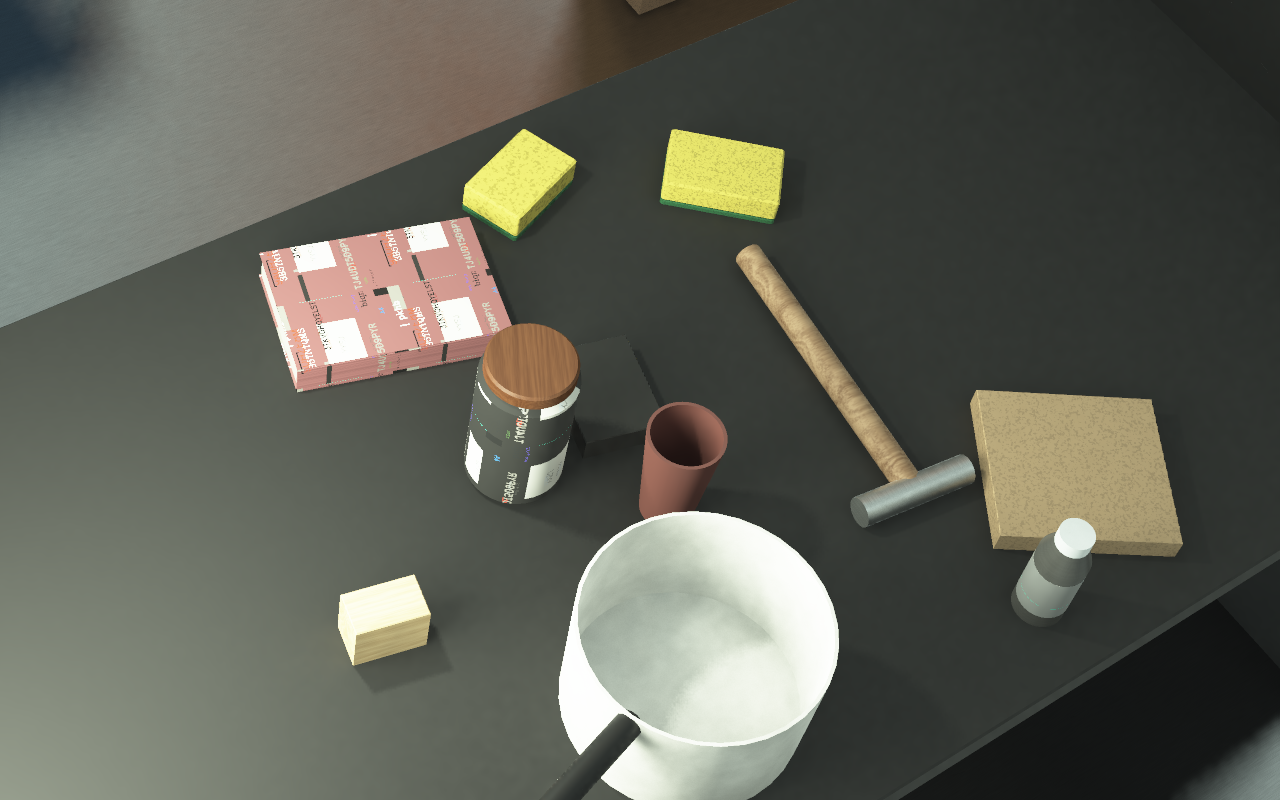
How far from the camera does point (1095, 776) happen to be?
8.048ft

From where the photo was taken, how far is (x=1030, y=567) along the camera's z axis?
1798 millimetres

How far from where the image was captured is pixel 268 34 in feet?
9.566

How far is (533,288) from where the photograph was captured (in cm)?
195.9

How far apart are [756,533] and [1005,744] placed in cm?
85.8

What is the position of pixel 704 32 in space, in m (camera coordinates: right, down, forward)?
(0.088, -0.502, 3.041)

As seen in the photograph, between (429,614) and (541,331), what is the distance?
238 mm

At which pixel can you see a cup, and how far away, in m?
(682, 446), 1.817 m

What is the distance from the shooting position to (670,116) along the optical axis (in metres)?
2.106

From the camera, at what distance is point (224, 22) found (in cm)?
291.6

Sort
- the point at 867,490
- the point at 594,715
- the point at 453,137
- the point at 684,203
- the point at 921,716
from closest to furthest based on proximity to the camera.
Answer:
1. the point at 594,715
2. the point at 921,716
3. the point at 867,490
4. the point at 684,203
5. the point at 453,137

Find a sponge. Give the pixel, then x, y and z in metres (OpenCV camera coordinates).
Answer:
(722, 176), at (0.075, -0.204, 2.030)

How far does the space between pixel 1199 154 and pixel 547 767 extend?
37.31 inches

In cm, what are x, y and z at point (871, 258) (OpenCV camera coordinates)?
(21.2, -13.0, 204.0)

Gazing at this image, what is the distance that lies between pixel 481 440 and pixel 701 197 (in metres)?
0.381

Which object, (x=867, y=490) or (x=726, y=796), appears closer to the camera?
(x=726, y=796)

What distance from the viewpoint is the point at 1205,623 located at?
2595 millimetres

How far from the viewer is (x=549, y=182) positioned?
1.990 m

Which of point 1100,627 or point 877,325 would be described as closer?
point 1100,627
